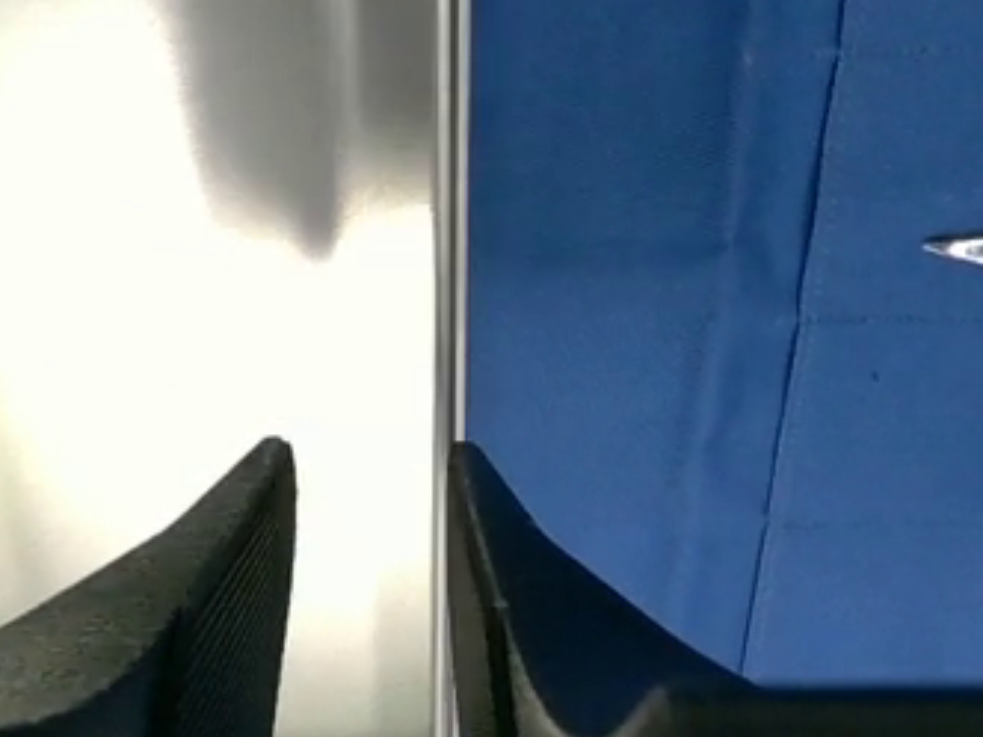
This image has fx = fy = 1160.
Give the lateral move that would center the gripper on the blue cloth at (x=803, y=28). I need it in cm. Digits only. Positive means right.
5.7
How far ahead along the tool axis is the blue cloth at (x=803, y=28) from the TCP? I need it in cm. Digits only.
4.7
